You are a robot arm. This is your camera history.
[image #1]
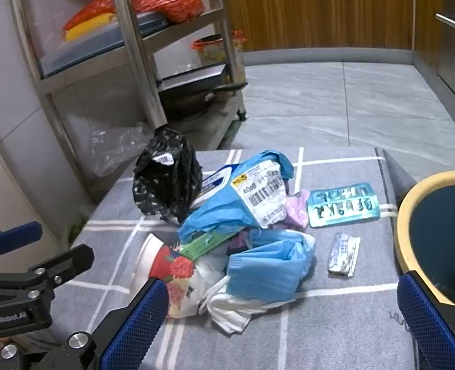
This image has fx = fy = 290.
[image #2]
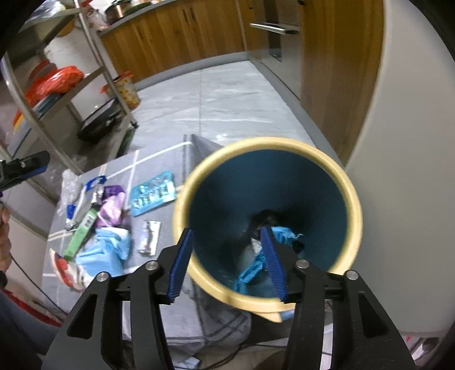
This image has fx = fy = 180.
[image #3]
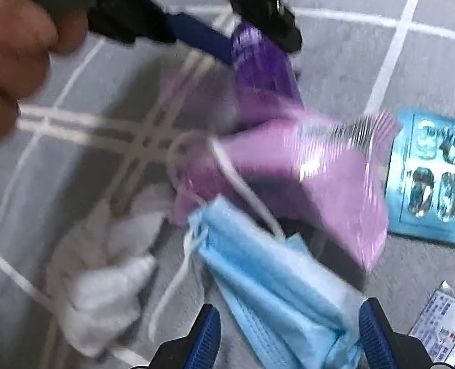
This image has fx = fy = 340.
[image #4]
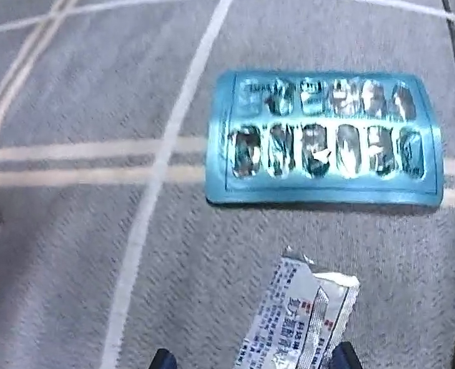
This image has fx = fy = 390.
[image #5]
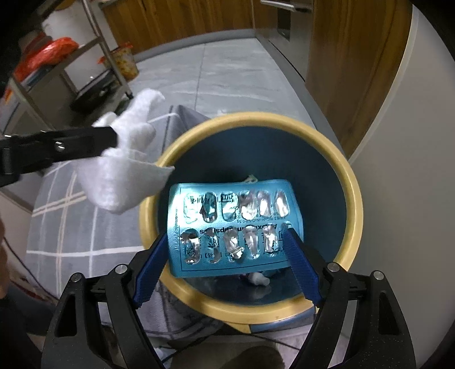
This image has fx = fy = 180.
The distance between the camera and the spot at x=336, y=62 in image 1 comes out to 155.9 cm.
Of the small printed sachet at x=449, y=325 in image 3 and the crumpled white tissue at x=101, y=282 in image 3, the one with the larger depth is the crumpled white tissue.
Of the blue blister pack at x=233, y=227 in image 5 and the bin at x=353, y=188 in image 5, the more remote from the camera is the bin.
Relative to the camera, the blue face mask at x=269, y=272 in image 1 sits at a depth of 27.1 cm.
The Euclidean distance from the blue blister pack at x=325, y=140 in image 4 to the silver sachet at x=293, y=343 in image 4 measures 8.0 cm.
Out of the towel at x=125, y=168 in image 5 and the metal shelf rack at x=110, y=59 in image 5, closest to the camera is the towel.
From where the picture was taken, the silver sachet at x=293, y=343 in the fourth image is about 11.3 cm away.
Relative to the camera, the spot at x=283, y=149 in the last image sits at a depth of 25.4 cm.
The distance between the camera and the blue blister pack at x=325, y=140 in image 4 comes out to 15.0 cm.
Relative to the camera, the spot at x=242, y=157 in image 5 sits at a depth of 29.3 cm.
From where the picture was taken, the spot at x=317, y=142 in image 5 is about 20.2 cm away.
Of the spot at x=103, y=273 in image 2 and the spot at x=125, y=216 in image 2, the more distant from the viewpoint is the spot at x=125, y=216 in image 2.
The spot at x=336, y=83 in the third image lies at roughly 18.1 cm from the camera.
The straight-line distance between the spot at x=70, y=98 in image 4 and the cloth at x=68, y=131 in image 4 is 2.4 cm.
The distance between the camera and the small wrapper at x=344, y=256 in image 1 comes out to 30.2 cm.
